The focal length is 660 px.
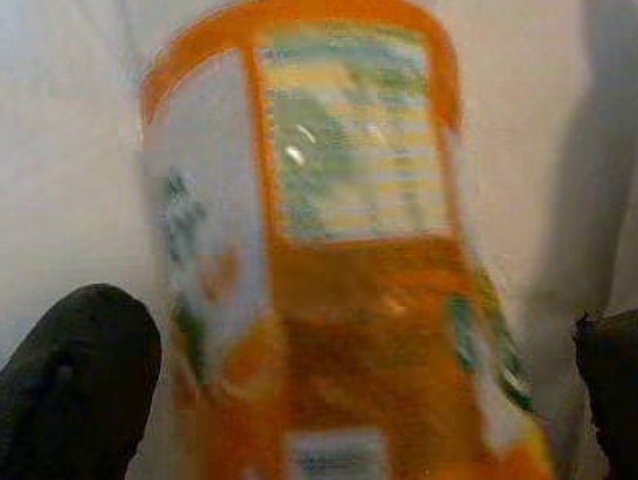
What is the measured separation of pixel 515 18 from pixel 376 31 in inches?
2.82

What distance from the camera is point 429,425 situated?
0.074 metres

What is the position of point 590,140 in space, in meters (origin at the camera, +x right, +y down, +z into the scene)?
(0.061, -0.022, 0.147)

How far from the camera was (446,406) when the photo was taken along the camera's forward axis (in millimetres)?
75

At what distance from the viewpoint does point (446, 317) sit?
8.0 cm

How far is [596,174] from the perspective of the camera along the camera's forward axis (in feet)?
0.475

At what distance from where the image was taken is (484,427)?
0.251 ft

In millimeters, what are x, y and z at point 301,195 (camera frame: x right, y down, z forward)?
(-2, -6, 83)

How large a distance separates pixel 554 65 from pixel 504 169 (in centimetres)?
3.1

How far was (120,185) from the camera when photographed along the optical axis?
0.442 feet

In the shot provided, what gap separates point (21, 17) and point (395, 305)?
0.107m

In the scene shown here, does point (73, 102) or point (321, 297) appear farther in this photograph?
point (73, 102)

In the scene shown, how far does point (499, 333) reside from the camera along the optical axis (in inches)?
3.43

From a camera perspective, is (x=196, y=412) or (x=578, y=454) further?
(x=578, y=454)

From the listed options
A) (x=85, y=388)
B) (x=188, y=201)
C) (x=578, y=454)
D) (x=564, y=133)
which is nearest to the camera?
(x=85, y=388)

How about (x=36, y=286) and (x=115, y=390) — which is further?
(x=36, y=286)

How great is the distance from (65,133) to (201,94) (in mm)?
54

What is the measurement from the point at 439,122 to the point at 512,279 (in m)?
0.054

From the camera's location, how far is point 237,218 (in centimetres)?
8.5

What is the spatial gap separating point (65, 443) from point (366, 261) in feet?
0.128

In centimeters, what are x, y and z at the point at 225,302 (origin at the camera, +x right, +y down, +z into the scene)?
(-1.2, 0.8, 8.3)

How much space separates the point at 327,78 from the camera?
8.8 cm

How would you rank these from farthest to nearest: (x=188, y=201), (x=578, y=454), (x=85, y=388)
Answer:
(x=578, y=454), (x=188, y=201), (x=85, y=388)
